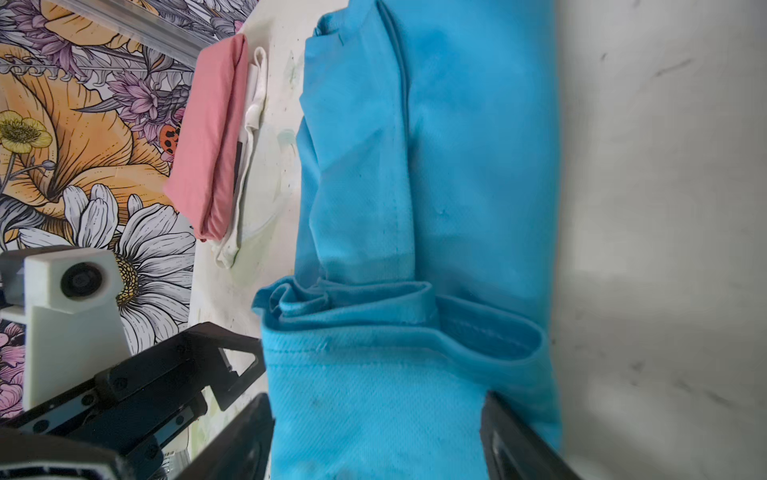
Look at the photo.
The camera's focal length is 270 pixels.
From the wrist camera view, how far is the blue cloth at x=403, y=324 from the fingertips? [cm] 2.8
